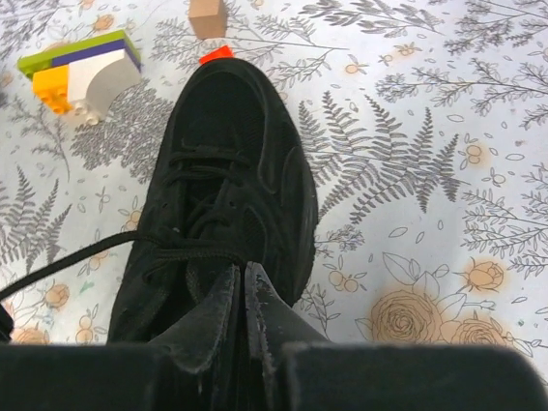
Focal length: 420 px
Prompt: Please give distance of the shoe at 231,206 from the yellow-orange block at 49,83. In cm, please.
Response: 21.4

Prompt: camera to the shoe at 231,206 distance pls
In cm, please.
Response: 21.2

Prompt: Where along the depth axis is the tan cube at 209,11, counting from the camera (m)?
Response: 0.329

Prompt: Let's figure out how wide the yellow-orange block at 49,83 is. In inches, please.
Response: 1.1

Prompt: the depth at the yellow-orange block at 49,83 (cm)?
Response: 32.9

